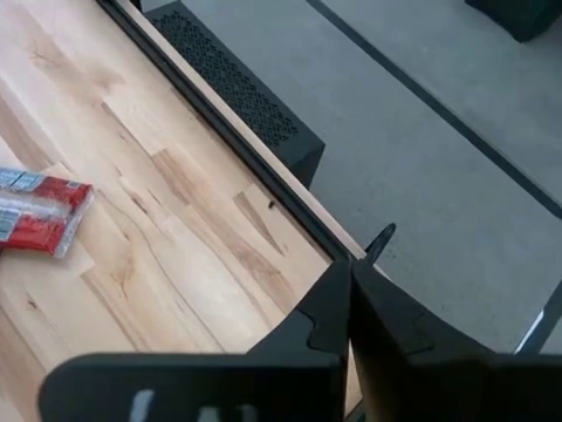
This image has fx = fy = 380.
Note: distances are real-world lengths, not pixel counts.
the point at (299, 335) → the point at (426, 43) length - 2.35 m.
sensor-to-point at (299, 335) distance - 0.06 m.
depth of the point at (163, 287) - 0.46 m.
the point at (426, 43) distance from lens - 2.04 m.
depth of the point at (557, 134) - 1.88 m.
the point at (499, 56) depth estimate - 2.09 m.
